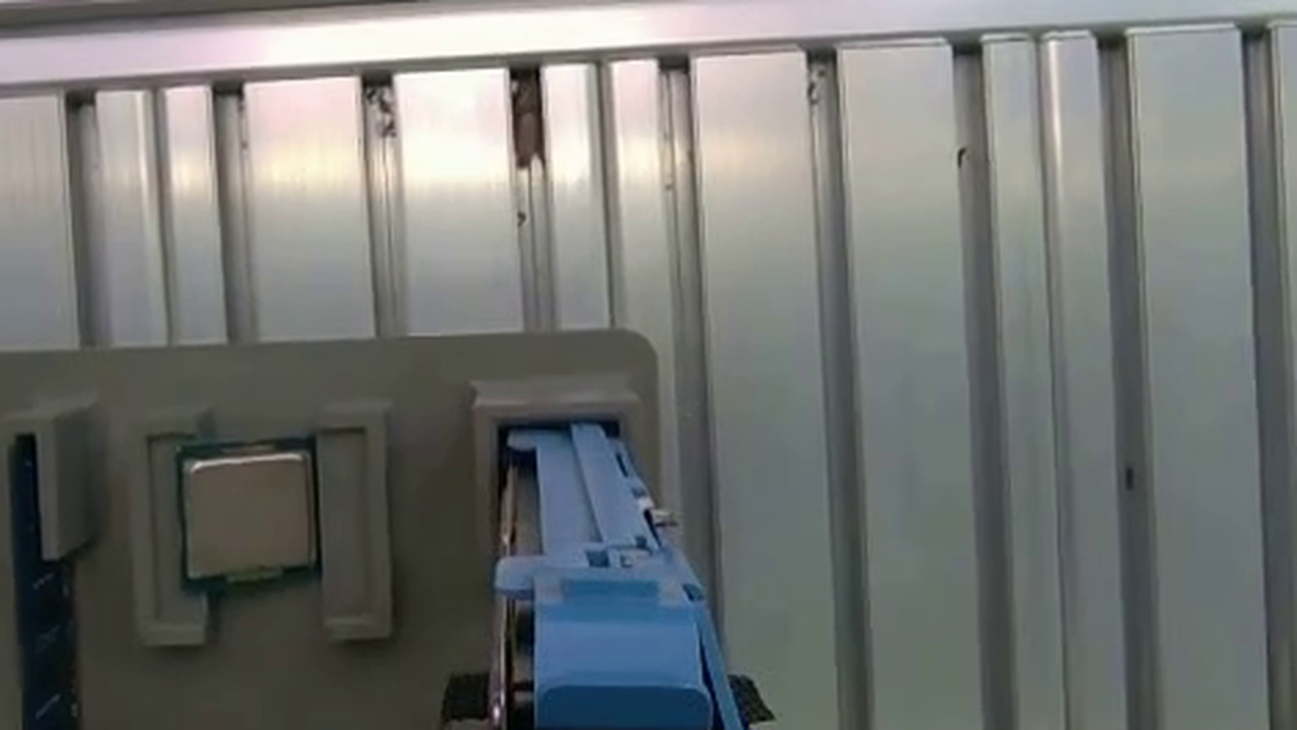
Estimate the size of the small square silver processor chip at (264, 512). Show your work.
Real size ≈ 3.2 cm
Opposite edges: (182, 516), (312, 510)
Size in pixels = sqrt((312 - 182)^2 + (516 - 510)^2) = 130 px
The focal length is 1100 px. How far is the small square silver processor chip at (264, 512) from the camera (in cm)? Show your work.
Distance from the camera = focal length * real size / size in pixels = 1100 * 3.2 / 130 = 27.1 cm
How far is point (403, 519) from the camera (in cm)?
28.4
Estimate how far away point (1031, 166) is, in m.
0.296
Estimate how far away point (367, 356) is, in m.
0.286
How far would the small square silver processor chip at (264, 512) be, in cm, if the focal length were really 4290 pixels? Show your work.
Distance from the camera = focal length * real size / size in pixels = 4290 * 3.2 / 130 = 105.6 cm
